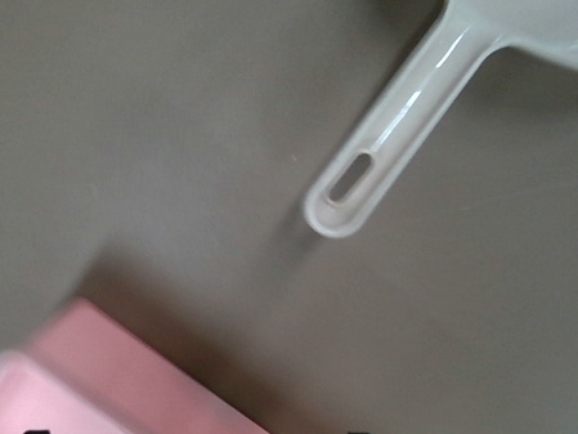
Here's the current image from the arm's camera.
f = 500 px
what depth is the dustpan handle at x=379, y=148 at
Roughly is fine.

It's 29 cm away.

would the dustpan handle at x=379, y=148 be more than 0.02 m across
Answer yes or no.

Yes

